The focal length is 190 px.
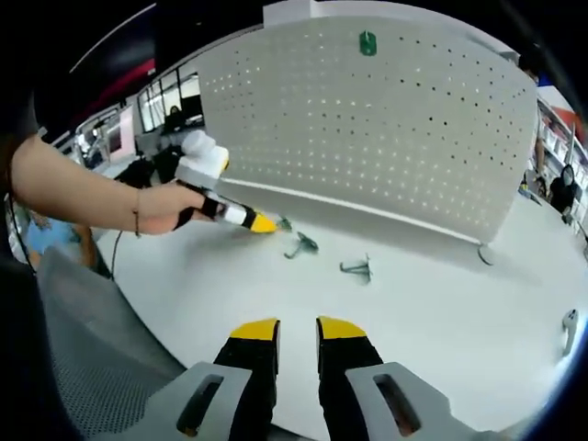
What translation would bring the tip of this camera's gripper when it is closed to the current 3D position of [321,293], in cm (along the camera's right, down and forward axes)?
(2.0, 3.0, 11.5)

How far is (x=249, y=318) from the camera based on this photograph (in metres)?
0.218

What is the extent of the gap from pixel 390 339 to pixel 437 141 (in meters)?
0.295

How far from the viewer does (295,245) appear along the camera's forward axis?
312 millimetres

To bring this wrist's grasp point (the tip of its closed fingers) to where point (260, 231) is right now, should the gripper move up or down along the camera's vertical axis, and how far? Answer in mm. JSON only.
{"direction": "up", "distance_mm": 50}

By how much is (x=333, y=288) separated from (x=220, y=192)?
37.1cm

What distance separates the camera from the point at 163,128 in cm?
209.8

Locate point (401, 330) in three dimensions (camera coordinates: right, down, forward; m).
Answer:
(0.128, 0.125, 0.189)

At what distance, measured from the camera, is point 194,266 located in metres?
0.283

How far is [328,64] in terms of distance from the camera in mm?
230

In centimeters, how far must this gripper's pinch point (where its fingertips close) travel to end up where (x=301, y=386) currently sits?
11.2

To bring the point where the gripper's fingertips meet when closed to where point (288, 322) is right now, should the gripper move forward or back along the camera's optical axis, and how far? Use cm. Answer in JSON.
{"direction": "forward", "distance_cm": 8.5}

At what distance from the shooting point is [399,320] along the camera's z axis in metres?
0.200

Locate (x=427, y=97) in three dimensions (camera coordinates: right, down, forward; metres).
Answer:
(0.197, -0.196, 0.194)

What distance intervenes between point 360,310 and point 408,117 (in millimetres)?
292

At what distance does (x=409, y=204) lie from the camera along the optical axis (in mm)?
321

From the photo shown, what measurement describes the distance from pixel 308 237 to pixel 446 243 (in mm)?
266

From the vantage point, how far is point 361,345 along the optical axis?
0.234 feet

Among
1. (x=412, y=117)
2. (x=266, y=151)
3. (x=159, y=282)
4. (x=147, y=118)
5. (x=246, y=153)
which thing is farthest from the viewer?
(x=147, y=118)

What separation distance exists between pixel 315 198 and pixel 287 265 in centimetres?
18.5

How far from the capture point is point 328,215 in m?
0.368

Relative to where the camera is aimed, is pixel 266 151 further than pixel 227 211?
Yes

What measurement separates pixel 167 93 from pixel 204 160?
5.824 meters

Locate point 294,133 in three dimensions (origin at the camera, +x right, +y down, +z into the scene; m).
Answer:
(-0.005, -0.179, 0.341)

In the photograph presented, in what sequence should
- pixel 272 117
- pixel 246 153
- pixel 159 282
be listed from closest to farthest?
pixel 159 282 → pixel 272 117 → pixel 246 153

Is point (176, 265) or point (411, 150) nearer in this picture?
point (411, 150)

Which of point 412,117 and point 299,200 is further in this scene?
point 299,200
